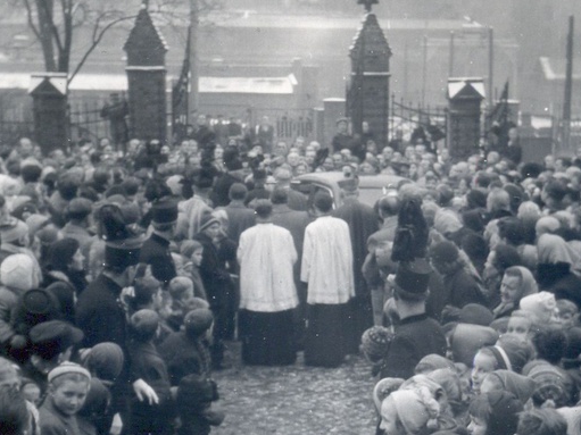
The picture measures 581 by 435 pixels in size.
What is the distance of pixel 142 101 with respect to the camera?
2369 centimetres

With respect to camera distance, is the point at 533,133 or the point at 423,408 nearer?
the point at 423,408

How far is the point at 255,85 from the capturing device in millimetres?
44327

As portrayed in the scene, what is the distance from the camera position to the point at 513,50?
194 feet

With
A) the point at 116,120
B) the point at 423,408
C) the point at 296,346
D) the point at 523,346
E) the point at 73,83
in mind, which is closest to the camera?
the point at 423,408

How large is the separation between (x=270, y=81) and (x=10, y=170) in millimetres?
32230

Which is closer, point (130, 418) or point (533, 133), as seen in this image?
point (130, 418)

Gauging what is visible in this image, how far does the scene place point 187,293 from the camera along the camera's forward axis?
8423 mm

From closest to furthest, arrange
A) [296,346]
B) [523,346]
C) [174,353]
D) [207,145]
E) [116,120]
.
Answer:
[523,346]
[174,353]
[296,346]
[207,145]
[116,120]

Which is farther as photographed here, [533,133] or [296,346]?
[533,133]

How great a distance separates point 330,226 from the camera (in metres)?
10.8

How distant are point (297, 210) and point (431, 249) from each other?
10.4 feet

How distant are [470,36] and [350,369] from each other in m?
47.3

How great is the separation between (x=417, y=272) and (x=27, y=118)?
2115cm

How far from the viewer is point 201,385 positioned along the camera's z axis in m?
7.44

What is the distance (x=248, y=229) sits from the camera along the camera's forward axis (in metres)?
10.9

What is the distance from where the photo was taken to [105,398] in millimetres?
5970

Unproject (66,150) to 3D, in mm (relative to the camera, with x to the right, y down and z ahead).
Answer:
(-4125, -1234, 21478)

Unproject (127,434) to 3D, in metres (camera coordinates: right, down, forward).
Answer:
(-0.99, 1.32, 7.03)

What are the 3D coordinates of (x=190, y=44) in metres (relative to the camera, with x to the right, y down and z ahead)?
(-2.07, -3.57, 24.09)

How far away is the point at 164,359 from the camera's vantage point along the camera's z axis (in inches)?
301

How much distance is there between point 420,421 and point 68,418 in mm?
1713

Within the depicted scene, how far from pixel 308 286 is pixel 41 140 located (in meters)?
11.6
